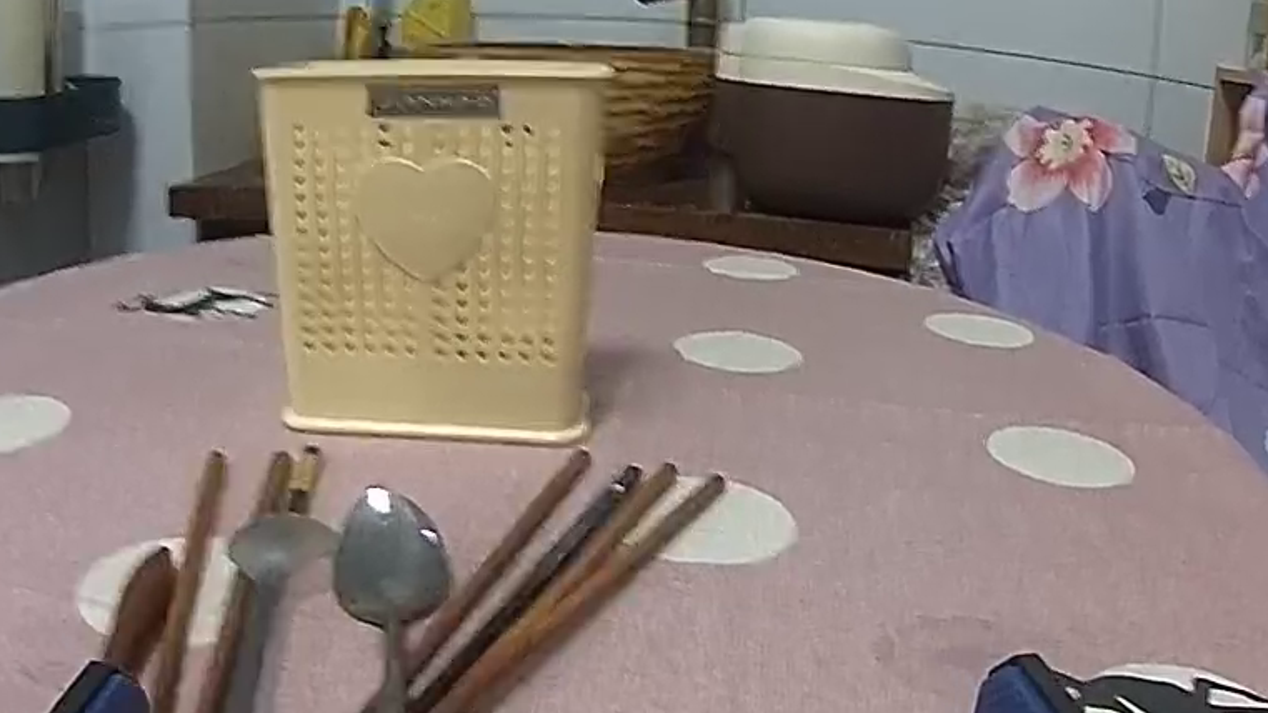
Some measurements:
1. Which side of the image centre has room free of the utensil holder at x=434, y=190, right or left?
Options: right | left
right
2. If the robot shifts sideways to the camera's right, does it go away from or toward the utensil holder at x=434, y=190?
Options: toward | away from
away from
